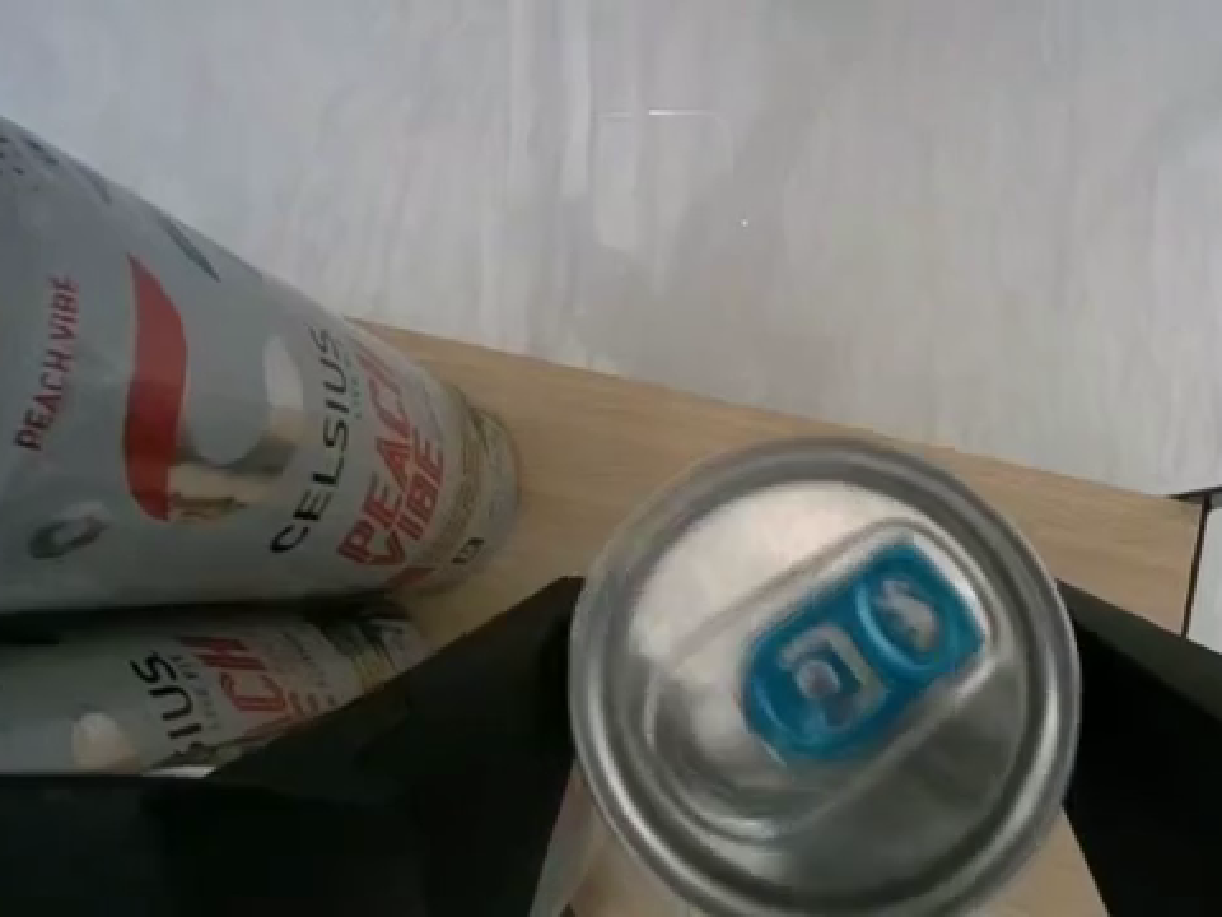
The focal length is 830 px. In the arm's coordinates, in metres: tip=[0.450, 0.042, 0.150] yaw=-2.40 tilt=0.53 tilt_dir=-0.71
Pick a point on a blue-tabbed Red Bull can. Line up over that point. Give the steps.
Blue-tabbed Red Bull can: pixel (823, 676)
Going straight down, the gripper lands at: (794, 611)
Error right in the image ≈ 0.002 m
Error up in the image ≈ -0.006 m
Image right, in the arm's axes = (cos(yaw), sin(yaw)) = (cos(-2.40), sin(-2.40)) = (-0.737, -0.675)
Image up, in the arm's axes = (-sin(yaw), cos(yaw)) = (0.675, -0.737)
Move = error right × image right + error up × image up = 0.002 × (-0.737, -0.675) + (-0.006) × (0.675, -0.737) = (-0.006, 0.003) m
New position = tip + move = (0.450, 0.042) + (-0.006, 0.003) = (0.444, 0.045) m
Distance to move = √((-0.006)² + 0.003²) = 0.007 m
Lined up before the move (within 0.02 m)? 0.007 < 0.02, so yes
